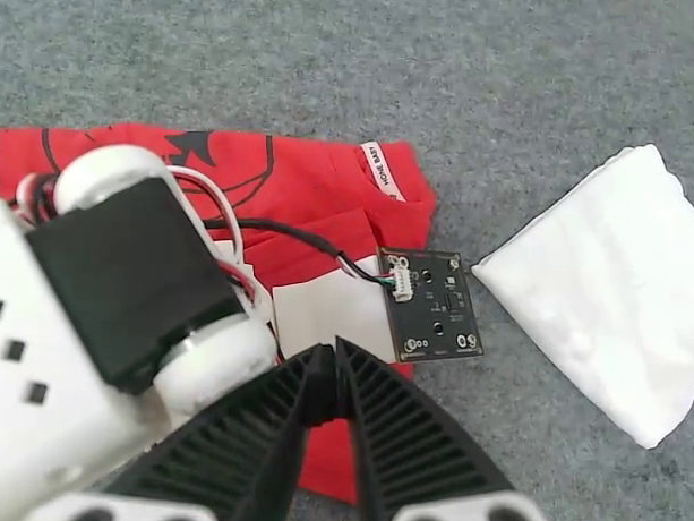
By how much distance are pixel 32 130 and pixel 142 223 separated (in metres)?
0.25

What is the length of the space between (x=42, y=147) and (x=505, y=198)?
295 millimetres

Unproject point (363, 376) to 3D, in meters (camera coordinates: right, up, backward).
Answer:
(0.004, -0.027, -0.118)

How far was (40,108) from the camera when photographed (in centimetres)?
32.6

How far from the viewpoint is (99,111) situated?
1.089 feet

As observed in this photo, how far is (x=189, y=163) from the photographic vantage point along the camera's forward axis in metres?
0.32

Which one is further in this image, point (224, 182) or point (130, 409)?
point (224, 182)

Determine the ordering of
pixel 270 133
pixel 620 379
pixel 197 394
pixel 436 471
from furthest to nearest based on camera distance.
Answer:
pixel 270 133 > pixel 620 379 > pixel 197 394 > pixel 436 471

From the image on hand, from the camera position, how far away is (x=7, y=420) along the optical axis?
0.328ft

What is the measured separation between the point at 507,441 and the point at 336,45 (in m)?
0.29

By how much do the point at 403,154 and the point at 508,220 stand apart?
8.5 centimetres

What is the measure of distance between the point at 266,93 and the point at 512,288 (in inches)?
8.30

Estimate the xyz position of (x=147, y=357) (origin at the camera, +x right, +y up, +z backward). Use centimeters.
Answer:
(-4.1, -2.0, -10.6)

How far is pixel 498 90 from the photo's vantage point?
0.39 meters

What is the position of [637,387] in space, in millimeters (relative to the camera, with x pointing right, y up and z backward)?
(168, -74, -294)

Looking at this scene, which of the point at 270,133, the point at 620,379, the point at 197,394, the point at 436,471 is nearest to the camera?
the point at 436,471

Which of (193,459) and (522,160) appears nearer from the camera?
(193,459)

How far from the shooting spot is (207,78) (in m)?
0.35

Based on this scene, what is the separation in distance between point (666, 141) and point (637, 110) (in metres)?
0.03

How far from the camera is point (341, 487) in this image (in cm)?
27.2

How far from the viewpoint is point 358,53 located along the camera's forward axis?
0.38 metres

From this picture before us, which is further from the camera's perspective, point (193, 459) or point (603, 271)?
point (603, 271)

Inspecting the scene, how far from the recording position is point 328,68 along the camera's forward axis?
0.37m
